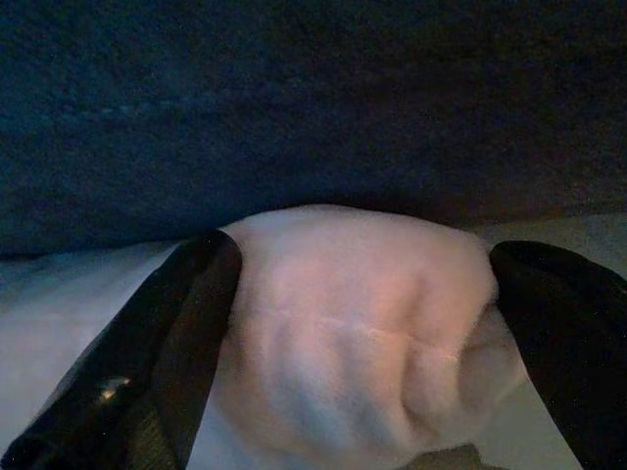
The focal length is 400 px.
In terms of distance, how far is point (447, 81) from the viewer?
0.06 m

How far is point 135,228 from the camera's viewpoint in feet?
0.43

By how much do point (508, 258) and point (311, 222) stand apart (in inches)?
1.81

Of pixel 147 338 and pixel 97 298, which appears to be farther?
pixel 97 298

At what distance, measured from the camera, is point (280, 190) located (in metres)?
0.10

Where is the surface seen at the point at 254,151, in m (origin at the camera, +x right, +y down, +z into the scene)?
(-0.012, -0.017, 0.084)

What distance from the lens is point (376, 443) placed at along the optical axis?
0.260ft

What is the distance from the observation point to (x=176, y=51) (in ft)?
0.20

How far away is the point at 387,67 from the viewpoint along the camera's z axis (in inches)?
2.42

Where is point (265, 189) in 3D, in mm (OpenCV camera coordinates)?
(-12, -11, 101)

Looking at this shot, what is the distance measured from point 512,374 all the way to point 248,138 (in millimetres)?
80

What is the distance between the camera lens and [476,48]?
5.8 cm

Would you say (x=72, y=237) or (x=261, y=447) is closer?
(x=261, y=447)

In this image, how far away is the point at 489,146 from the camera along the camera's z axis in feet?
0.26

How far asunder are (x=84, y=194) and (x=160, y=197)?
0.02m

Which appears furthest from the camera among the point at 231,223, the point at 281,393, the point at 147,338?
the point at 231,223

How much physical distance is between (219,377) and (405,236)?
0.05 meters
